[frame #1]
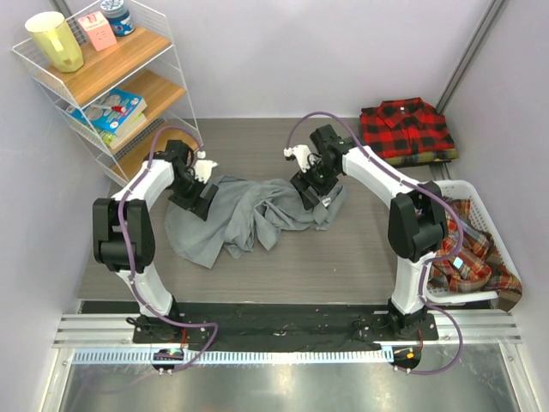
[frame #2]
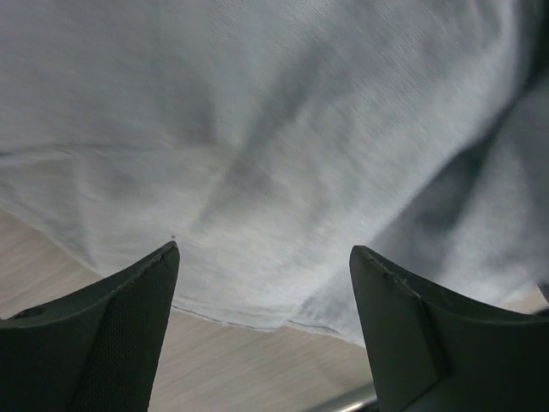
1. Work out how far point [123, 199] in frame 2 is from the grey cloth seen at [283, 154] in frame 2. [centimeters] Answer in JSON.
{"value_cm": 9}
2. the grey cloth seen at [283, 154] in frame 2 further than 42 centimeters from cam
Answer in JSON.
{"value": false}
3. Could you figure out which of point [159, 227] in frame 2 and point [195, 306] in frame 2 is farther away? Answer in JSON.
{"value": "point [195, 306] in frame 2"}
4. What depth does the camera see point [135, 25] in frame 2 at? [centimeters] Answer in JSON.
{"value_cm": 14}
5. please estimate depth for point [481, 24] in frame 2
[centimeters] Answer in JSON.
{"value_cm": 15}
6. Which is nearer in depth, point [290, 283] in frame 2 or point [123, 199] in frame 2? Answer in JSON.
{"value": "point [123, 199] in frame 2"}
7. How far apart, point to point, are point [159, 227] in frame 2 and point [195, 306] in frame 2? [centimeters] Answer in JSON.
{"value_cm": 7}
